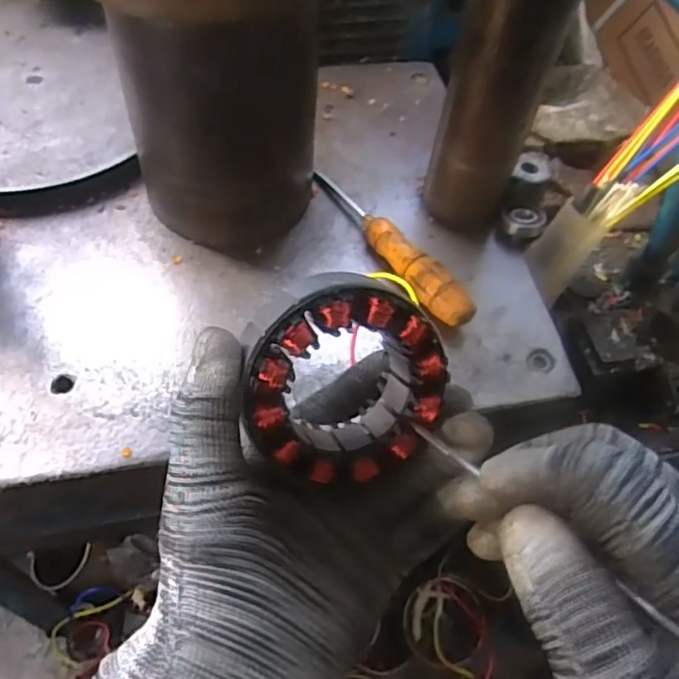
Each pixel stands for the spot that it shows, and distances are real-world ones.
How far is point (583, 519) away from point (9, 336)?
381 millimetres

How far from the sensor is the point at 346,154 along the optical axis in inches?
21.61

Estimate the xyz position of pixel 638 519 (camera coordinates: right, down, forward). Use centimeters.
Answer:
(8.9, 5.3, 19.1)

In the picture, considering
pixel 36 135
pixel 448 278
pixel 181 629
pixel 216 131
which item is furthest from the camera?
pixel 36 135

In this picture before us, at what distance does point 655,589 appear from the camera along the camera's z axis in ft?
0.615

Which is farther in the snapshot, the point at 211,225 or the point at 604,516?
the point at 211,225

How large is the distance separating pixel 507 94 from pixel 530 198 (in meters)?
0.121

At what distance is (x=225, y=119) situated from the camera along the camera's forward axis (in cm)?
38.5

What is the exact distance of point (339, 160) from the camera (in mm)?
543

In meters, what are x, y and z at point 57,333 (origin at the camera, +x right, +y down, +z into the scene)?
(-0.190, -0.004, 0.434)

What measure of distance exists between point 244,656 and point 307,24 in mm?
339

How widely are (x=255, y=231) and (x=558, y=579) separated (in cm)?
34.5

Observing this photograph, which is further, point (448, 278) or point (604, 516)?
point (448, 278)

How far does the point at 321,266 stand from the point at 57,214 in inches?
8.16

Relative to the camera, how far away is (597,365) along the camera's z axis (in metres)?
0.562

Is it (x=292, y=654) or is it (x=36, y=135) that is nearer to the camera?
(x=292, y=654)

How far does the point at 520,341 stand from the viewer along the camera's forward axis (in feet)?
1.518

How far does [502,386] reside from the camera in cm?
44.2

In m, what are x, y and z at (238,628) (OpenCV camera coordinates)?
(-0.035, 0.100, 0.222)

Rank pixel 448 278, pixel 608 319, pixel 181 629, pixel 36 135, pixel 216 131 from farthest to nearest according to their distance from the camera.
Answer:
1. pixel 608 319
2. pixel 36 135
3. pixel 448 278
4. pixel 216 131
5. pixel 181 629

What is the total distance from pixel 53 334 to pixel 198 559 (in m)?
0.265

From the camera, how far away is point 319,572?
0.839ft

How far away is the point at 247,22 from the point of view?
1.114 ft
